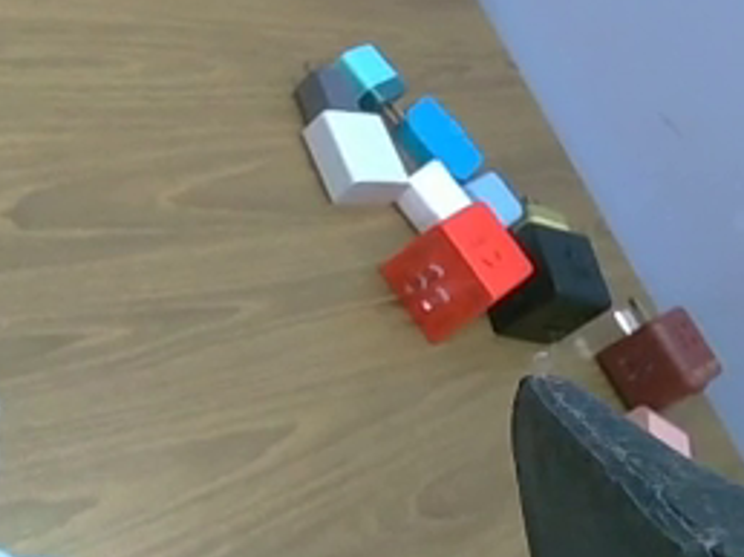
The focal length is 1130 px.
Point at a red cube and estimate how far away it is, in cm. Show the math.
Position in the image: (457, 272)
Edges: (407, 308), (508, 232)
Span in the image = √((508 - 407)² + (308 - 232)²) = 126 px
True span ≈ 8.0 cm
Distance from the camera = focal length × true span / span in the image = 1130 × 8.0 / 126 = 71.7 cm
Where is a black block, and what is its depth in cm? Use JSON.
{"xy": [552, 278], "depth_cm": 72.5}
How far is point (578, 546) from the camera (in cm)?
11.9
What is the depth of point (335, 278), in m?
0.689
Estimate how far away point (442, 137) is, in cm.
81.0
